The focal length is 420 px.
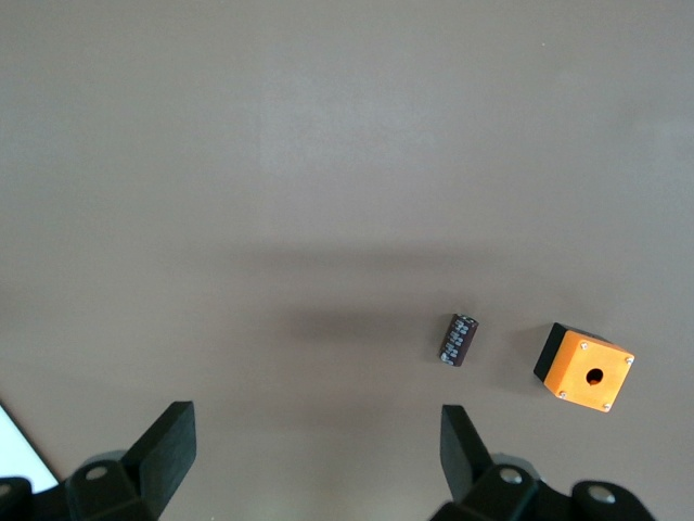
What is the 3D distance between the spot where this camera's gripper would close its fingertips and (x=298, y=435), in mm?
450

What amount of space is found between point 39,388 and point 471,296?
58.3cm

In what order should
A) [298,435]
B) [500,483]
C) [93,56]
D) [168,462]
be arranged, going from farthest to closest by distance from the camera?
[298,435]
[93,56]
[168,462]
[500,483]

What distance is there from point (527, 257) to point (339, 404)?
31.1 centimetres

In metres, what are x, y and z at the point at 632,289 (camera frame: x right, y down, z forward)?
(0.367, 0.035, 0.539)

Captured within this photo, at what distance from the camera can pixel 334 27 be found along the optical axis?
47.5cm

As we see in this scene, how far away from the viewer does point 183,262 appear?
1.720ft

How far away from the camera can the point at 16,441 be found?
0.553 m

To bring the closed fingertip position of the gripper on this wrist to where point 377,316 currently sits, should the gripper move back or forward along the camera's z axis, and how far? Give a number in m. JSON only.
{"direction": "forward", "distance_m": 0.377}

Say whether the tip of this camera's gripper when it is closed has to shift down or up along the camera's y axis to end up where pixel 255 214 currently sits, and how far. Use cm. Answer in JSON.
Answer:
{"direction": "up", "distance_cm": 11.8}

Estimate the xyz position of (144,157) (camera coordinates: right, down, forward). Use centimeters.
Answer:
(-24.6, -12.5, 50.0)

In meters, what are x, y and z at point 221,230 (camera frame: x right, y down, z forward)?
(-0.158, -0.039, 0.517)

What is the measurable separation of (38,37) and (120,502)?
574 millimetres

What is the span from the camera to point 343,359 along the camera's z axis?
1.811 feet

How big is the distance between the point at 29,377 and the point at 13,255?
164 millimetres

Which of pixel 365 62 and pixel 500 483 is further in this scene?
pixel 365 62

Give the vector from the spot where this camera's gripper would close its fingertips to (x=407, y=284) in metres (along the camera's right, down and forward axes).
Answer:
(0.084, -0.031, 0.370)

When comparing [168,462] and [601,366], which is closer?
[168,462]

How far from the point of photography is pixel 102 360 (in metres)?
0.549

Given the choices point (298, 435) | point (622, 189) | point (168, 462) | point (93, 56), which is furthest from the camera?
point (298, 435)

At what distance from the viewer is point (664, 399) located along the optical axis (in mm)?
569

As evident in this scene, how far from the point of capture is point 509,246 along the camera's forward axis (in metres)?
0.526

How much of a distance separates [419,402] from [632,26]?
1.713 ft

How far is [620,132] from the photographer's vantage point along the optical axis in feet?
1.644

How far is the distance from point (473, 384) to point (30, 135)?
633mm

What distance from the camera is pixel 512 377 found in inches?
22.04

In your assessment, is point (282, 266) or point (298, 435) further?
point (298, 435)
